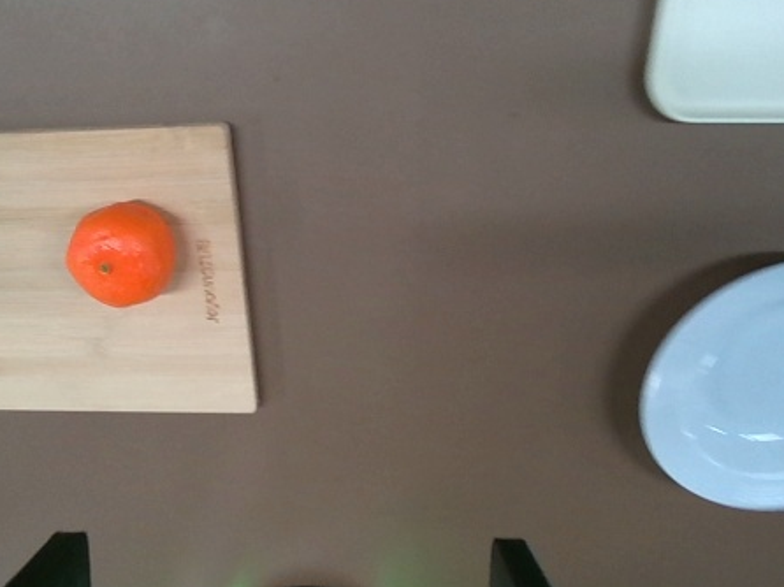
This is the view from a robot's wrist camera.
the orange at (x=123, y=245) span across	73 mm
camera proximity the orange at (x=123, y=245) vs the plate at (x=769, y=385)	the orange
